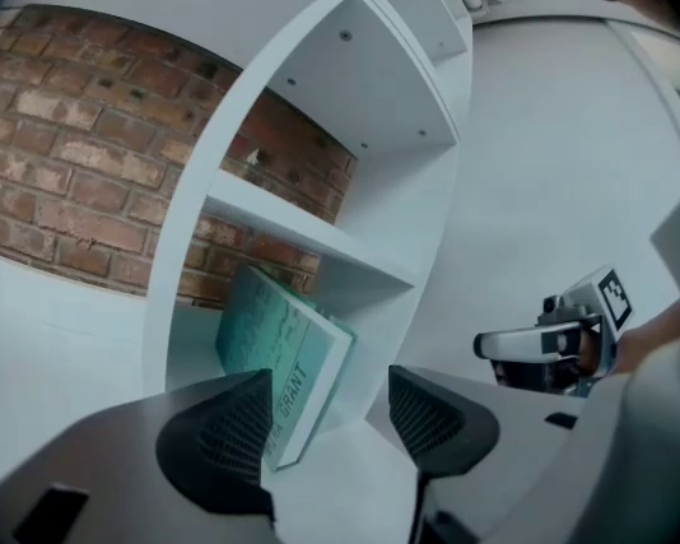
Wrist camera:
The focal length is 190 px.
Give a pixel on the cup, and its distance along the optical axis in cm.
This photo doesn't show any cup.
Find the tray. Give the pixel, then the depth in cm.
No tray in view, so I can't say.
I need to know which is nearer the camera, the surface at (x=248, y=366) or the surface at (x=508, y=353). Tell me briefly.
The surface at (x=508, y=353) is closest.
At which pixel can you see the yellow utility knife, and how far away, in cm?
I can't see the yellow utility knife here.
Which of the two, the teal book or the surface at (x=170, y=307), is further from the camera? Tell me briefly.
I think the teal book.
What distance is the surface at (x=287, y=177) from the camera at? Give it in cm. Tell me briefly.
Around 40.3 centimetres.
